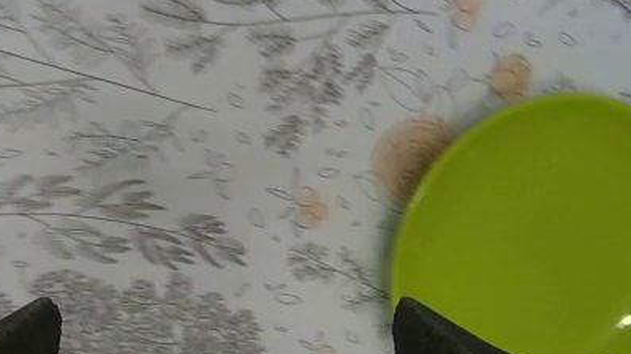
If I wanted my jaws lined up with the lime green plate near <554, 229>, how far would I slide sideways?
right by 15cm

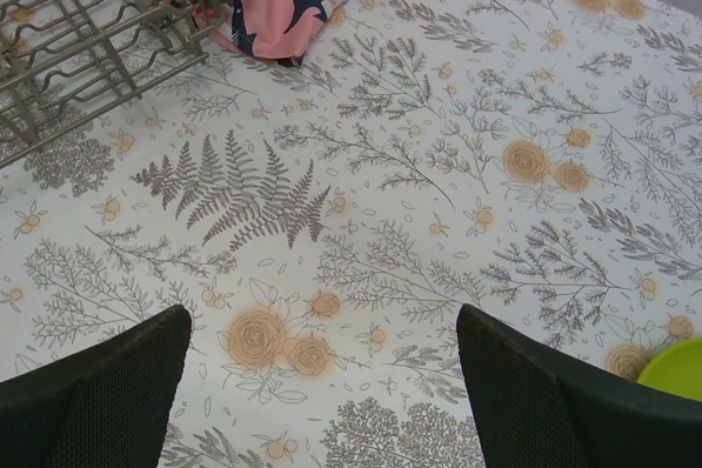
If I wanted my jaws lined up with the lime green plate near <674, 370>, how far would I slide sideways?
right by 25cm

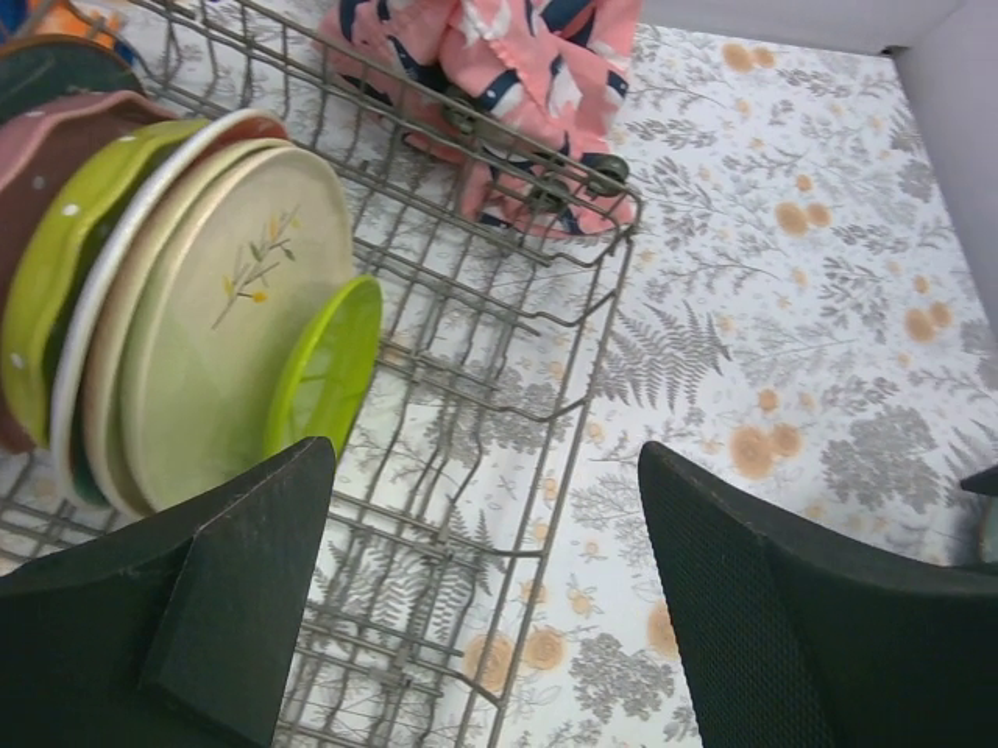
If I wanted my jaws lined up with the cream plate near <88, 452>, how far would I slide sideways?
left by 16cm

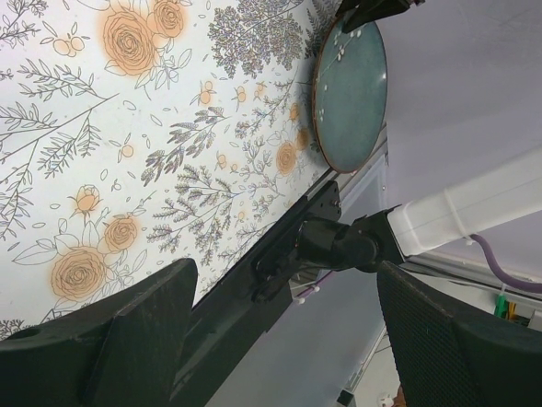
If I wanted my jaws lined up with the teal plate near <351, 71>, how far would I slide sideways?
right by 9cm

